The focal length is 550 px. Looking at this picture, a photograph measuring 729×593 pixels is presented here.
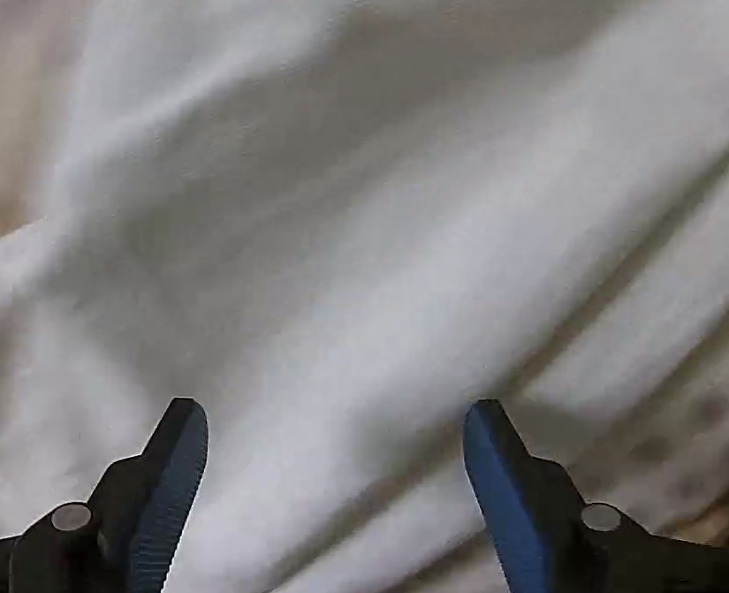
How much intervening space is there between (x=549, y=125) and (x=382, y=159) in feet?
0.118

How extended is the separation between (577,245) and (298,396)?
0.264ft

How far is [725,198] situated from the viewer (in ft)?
0.287

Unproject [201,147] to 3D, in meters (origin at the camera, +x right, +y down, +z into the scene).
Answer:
(-0.039, -0.036, 0.125)

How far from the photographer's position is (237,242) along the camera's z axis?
134 mm

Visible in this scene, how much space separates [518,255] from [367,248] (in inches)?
1.34

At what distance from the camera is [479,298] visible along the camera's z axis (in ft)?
0.370

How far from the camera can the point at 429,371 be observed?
0.124 meters

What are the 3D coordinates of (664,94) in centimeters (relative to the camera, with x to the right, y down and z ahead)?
(5.5, -3.6, 8.4)

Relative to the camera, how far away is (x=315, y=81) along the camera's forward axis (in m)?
0.110

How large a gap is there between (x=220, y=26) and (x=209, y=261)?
0.060 metres

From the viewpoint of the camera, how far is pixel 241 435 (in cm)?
15.3

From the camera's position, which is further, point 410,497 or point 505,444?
point 410,497

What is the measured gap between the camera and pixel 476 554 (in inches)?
5.47

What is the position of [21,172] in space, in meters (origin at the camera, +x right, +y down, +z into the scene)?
(-0.117, -0.041, 0.157)

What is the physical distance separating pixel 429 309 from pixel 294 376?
0.042m

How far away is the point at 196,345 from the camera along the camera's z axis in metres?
0.150

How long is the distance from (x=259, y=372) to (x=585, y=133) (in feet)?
0.330

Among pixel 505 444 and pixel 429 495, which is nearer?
pixel 505 444

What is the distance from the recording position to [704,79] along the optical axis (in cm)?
8.0
